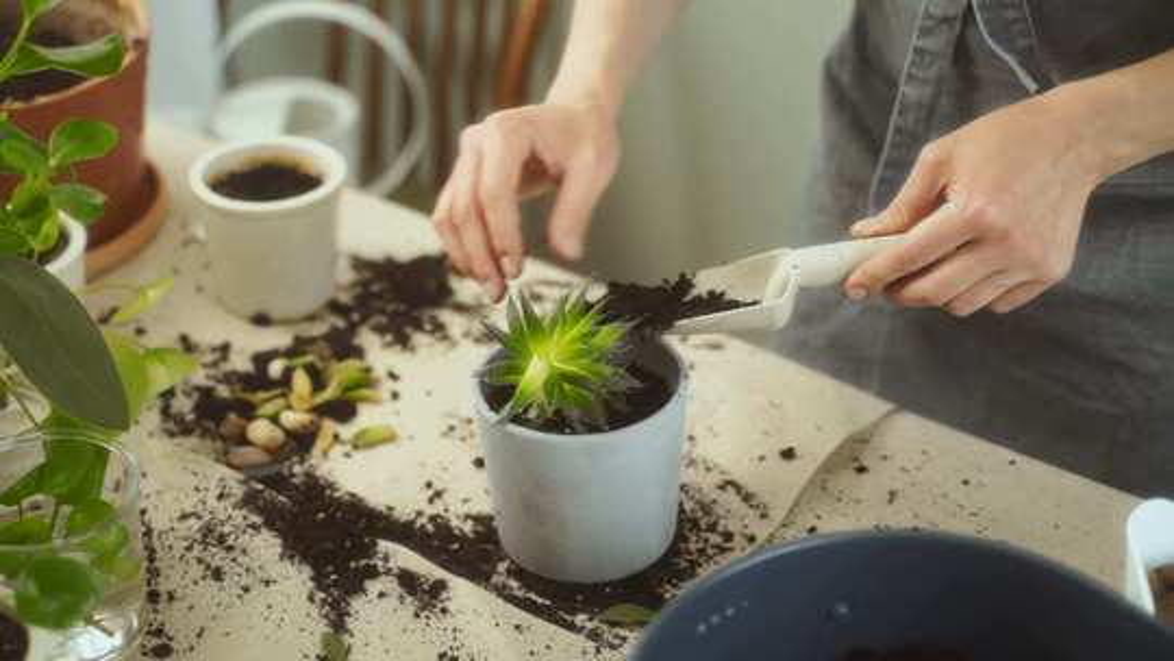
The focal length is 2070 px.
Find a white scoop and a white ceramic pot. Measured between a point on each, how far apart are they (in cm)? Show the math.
White scoop: pixel (777, 283), depth ≈ 102.7 cm
White ceramic pot: pixel (590, 488), depth ≈ 99.8 cm
Offset in the image plane ≈ 13.6 cm
Depth offset = 102.7 − 99.8 = 2.9 cm
Total distance = √(offset in the image plane² + depth offset²) = √(13.6² + 2.9²) = 13.9 cm
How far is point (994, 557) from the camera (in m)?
0.883
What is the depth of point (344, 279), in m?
1.262
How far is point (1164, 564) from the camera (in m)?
0.943
